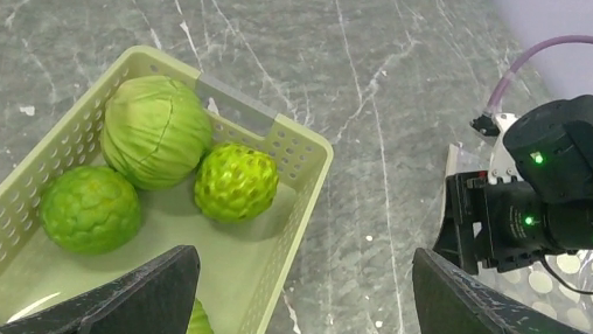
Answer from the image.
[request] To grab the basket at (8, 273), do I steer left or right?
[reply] Confirmed: left.
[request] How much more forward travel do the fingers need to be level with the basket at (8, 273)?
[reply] 103 millimetres from the fingertips.
